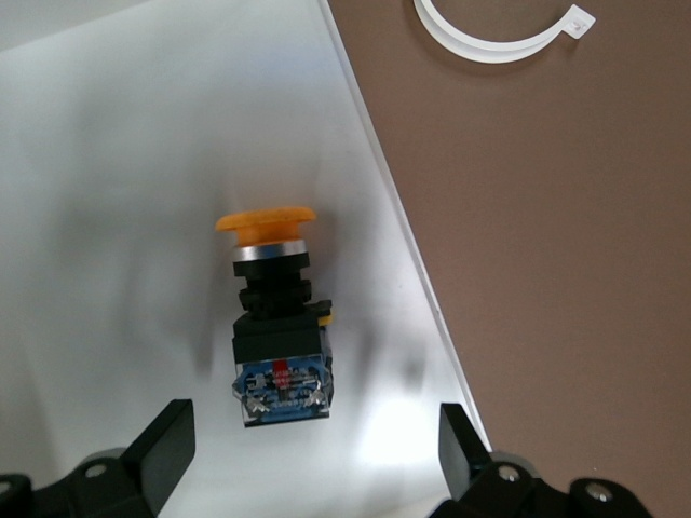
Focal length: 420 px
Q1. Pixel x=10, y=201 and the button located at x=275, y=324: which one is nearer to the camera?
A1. The button located at x=275, y=324

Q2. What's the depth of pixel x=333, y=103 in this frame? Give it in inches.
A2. Approximately 7.2 inches

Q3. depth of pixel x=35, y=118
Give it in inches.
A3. Approximately 7.2 inches

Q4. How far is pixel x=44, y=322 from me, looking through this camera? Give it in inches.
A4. Approximately 7.2 inches

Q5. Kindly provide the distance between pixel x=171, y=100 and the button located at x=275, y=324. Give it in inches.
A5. Approximately 4.4 inches

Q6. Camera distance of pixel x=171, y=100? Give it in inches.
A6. Approximately 7.2 inches

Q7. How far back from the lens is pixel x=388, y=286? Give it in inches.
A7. Approximately 7.2 inches

